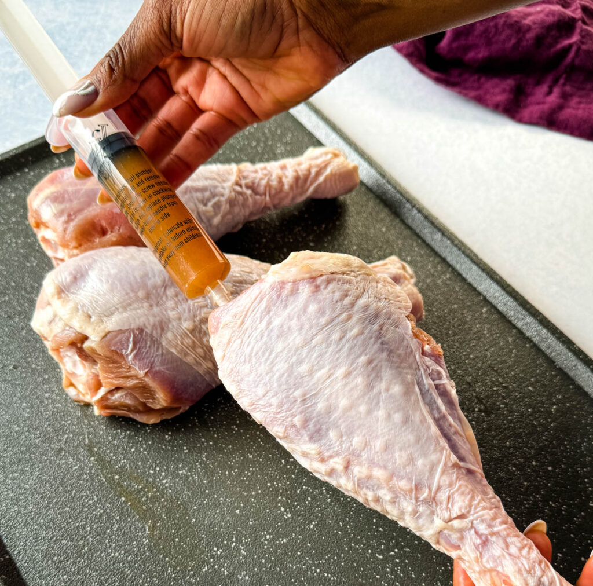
For my lab report, what is the width of the raw turkey drumstick at 141,329? Use mm. 93 mm
How long does the raw turkey drumstick at 141,329 measure from end to end? Use mm. 201 mm
I'd like to know the width of the syringe barrel. Use mm. 26 mm
